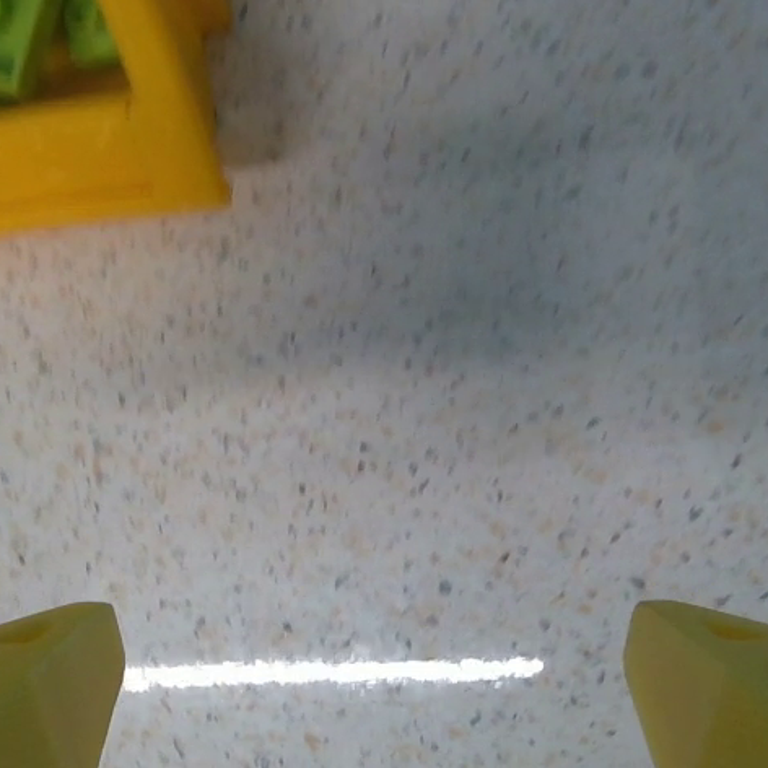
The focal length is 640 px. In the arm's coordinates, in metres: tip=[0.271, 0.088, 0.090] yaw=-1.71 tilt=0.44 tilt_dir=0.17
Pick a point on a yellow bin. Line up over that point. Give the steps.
Yellow bin: pixel (119, 142)
Where the gripper would land: (412, 512)
Gap right in the picture: about -0.059 m
Gap up in the picture: about 0.088 m
Picture right, in the arm's axes = (cos(yaw), sin(yaw)) = (cos(-1.71), sin(-1.71)) = (-0.139, -0.990)
Picture up, in the arm's axes = (-sin(yaw), cos(yaw)) = (0.990, -0.139)
Move = gap right * picture right + gap up * picture up = -0.059 * (-0.139, -0.990) + 0.088 * (0.990, -0.139) = (0.095, 0.046) m
Goal = tip + move = (0.271, 0.088) + (0.095, 0.046) = (0.366, 0.134) m
Distance to move = sqrt(0.095^2 + 0.046^2) = 0.106 m
Already lined up (within 0.02 m)? 0.106 >= 0.02, so no
